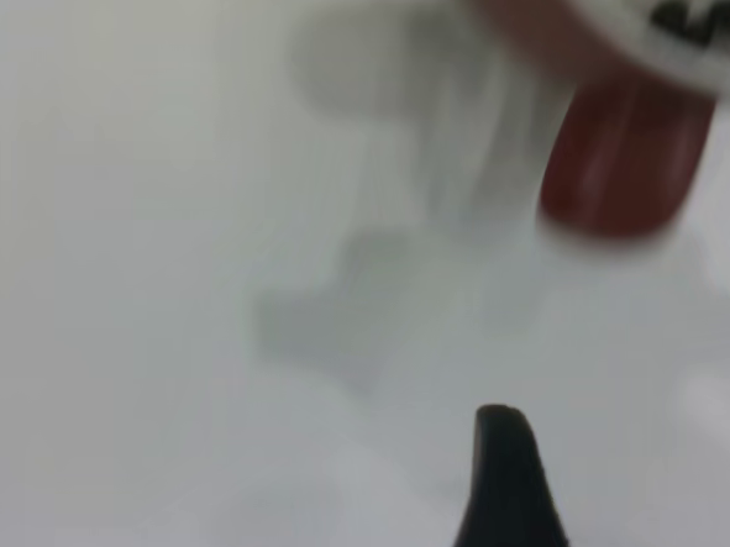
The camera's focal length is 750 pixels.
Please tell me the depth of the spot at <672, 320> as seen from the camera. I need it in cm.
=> The spot at <672, 320> sits about 23.6 centimeters away.
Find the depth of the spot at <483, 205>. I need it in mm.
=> Somewhere near 230 millimeters.
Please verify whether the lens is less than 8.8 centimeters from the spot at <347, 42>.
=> no
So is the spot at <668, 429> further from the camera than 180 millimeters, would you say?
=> yes
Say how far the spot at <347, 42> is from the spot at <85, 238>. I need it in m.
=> roughly 0.104 meters
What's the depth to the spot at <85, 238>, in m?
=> Looks like 0.245 meters.
